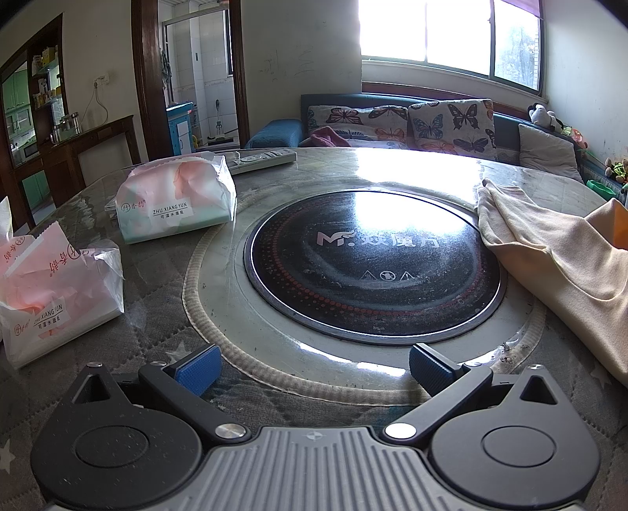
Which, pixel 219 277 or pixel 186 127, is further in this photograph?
pixel 186 127

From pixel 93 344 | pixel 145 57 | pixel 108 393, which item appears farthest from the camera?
pixel 145 57

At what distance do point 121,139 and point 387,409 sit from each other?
2.518m

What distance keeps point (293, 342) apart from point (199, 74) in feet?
14.476

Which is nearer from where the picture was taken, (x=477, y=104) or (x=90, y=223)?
(x=90, y=223)

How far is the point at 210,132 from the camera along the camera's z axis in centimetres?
366.8

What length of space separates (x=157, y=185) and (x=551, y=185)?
0.654 metres

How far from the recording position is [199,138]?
348.0 cm

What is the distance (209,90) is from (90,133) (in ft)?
8.580

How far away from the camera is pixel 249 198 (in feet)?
1.105

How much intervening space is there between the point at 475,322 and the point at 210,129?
4.404 m

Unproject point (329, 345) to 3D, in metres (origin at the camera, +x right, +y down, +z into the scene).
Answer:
(0.009, 0.040, 0.167)

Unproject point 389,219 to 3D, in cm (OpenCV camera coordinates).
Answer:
(7.6, -5.8, 28.6)

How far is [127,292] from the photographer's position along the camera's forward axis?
20.4 centimetres

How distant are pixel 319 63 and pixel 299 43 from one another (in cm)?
20.6

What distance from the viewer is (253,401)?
136mm

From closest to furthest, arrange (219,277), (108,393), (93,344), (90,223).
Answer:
(108,393) → (93,344) → (219,277) → (90,223)

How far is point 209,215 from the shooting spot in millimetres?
262

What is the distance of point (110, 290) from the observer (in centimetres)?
17.5

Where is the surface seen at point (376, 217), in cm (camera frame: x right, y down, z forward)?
(6.3, -6.1, 29.1)

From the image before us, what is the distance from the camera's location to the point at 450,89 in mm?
2011

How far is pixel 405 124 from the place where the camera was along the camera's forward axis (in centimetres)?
154.7

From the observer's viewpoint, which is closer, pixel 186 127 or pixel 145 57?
pixel 145 57
